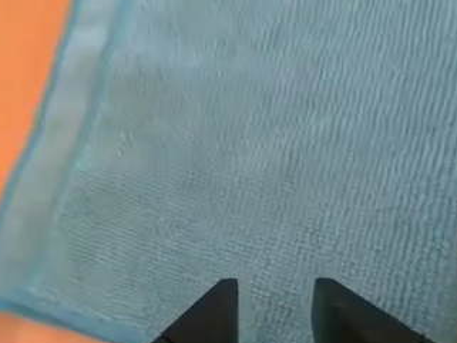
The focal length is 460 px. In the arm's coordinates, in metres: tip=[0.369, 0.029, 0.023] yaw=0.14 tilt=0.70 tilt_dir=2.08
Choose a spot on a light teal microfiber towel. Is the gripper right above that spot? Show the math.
Light teal microfiber towel: at (261, 151)
Spot straight below the gripper: (295, 318)
Offset right in the picture: about -0.009 m
Offset up in the picture: about 0.054 m
Picture right, in the arm's axes = (cos(yaw), sin(yaw)) = (cos(0.14), sin(0.14)) = (0.990, 0.140)
Picture up, in the arm's axes = (-sin(yaw), cos(yaw)) = (-0.140, 0.990)
Move = offset right * picture right + offset up * picture up = -0.009 * (0.990, 0.140) + 0.054 * (-0.140, 0.990) = (-0.016, 0.052) m
Goal = tip + move = (0.369, 0.029) + (-0.016, 0.052) = (0.353, 0.081) m
Length of the move = sqrt((-0.016)^2 + 0.052^2) = 0.054 m
Lined up (within 0.02 m)? 0.054 >= 0.02, so no
